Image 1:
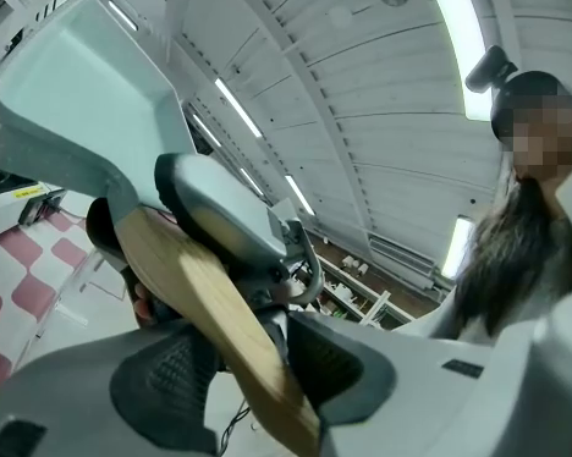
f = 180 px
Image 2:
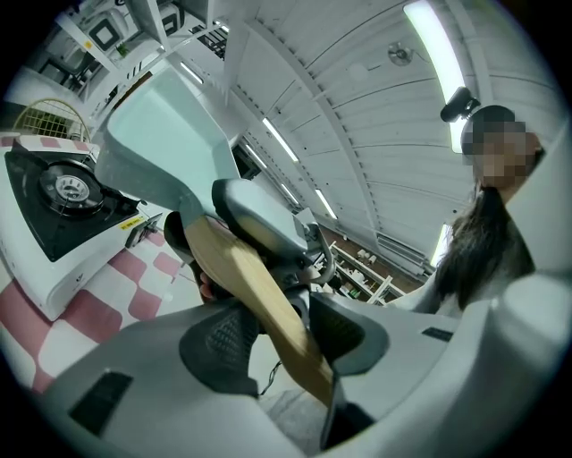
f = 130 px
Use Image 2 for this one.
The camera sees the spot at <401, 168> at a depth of 1.6 metres.
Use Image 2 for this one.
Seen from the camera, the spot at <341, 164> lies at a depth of 2.6 metres.
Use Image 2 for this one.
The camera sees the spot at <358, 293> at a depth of 3.1 metres.
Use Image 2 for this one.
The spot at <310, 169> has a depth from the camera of 3.7 metres.
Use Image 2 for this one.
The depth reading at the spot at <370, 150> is 1.8 metres.
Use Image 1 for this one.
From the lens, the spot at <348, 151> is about 2.6 metres away.
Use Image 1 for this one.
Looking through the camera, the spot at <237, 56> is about 2.1 metres away.
